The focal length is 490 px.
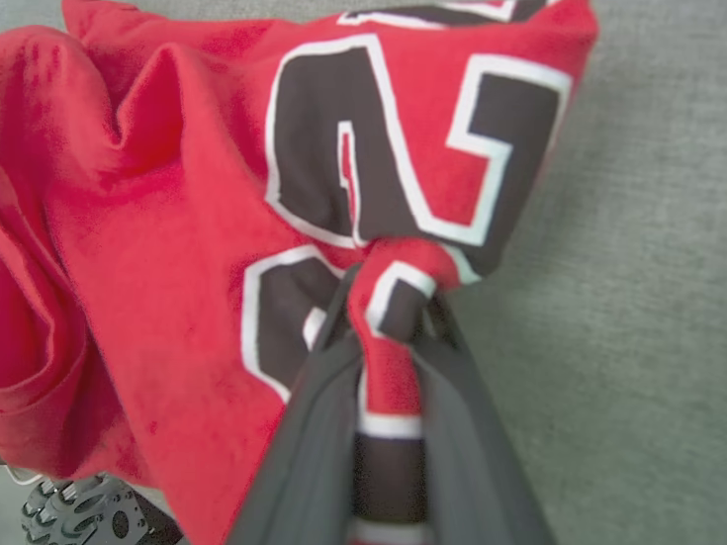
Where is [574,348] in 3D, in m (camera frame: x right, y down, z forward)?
(0.050, 0.018, 0.113)

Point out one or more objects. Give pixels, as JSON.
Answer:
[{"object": "garment", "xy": [170, 226]}]

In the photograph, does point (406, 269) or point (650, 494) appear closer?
point (406, 269)

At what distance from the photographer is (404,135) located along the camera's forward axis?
0.081 m

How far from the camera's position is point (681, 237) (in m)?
0.101

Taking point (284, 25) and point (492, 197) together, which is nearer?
point (492, 197)

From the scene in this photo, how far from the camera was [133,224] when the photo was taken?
142 millimetres

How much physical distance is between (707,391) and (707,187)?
43 mm

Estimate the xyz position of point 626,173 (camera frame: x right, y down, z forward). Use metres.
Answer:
(0.060, -0.023, 0.106)

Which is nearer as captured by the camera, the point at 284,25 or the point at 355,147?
the point at 355,147

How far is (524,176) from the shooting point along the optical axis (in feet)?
0.252

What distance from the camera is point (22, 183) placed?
0.500ft

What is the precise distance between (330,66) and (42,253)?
0.362ft

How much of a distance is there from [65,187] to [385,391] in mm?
129

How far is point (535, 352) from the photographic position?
0.117 meters

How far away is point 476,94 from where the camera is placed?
0.075m

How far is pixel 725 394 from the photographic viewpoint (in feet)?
0.321
